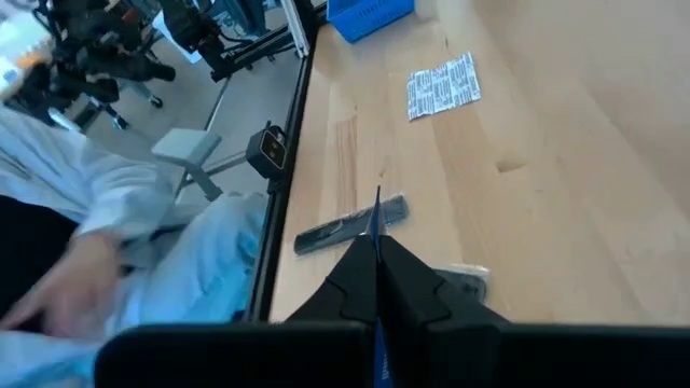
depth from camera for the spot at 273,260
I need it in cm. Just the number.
38.2
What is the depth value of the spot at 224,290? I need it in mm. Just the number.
582
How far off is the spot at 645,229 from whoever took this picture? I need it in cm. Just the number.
22.9
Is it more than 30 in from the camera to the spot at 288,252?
No.
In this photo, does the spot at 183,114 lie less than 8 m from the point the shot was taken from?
Yes.
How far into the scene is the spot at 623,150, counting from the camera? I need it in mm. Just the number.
269
